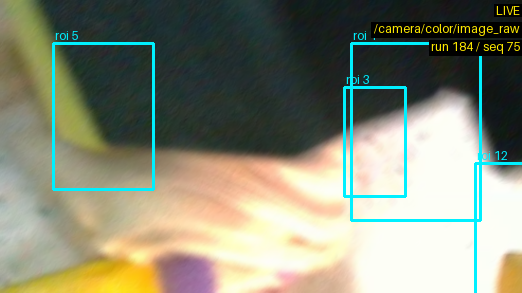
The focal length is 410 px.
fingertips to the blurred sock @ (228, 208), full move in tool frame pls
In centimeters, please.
1.8 to the left, 2.7 up and 1.1 back
